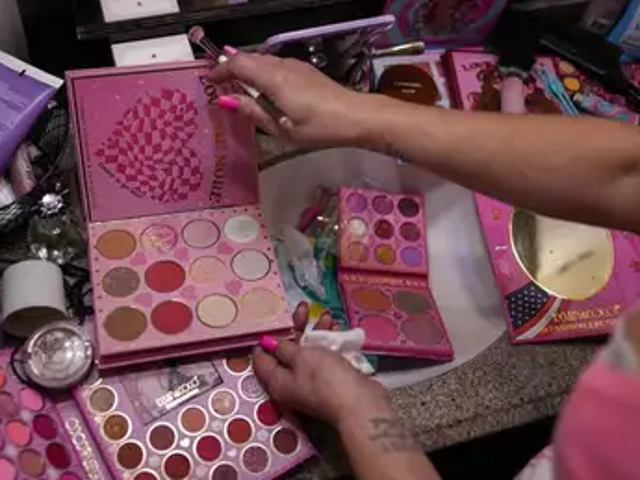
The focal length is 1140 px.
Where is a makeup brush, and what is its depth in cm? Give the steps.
Position in the image: (249, 89)
Edges: (193, 28), (288, 125)
Size in the image = sqrt((288 - 193)^2 + (125 - 28)^2) = 136 px
True size: about 11.7 cm
Distance from the camera = focal length * true size / size in the image = 1140 * 11.7 / 136 = 98.1 cm
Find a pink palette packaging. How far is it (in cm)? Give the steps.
Position in the image: (173, 215)
Edges: (136, 67), (199, 353)
Size in the image = sqrt((199 - 136)^2 + (353 - 67)^2) = 293 px
True size: about 25.1 cm
Distance from the camera = focal length * true size / size in the image = 1140 * 25.1 / 293 = 97.7 cm
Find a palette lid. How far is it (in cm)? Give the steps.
Position in the image: (158, 143)
Edges: (71, 110), (258, 178)
Size in the image = sqrt((258 - 71)^2 + (178 - 110)^2) = 199 px
True size: about 17.2 cm
Distance from the camera = focal length * true size / size in the image = 1140 * 17.2 / 199 = 98.5 cm
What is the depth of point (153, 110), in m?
0.979
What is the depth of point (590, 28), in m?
1.195
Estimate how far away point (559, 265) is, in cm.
106.3
